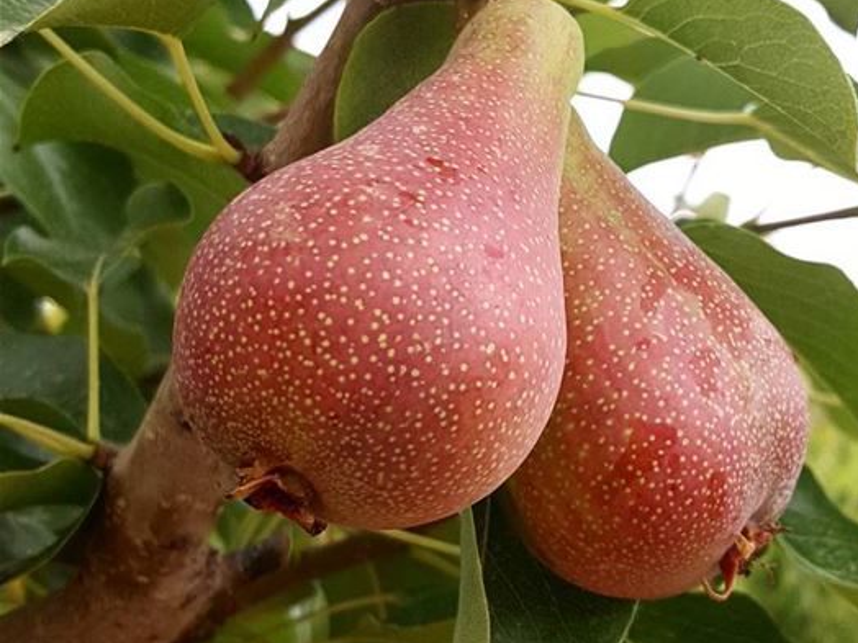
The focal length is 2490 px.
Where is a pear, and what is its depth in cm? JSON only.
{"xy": [397, 292], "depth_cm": 33.9}
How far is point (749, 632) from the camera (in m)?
0.445
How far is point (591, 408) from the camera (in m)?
0.373
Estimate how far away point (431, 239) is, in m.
0.343
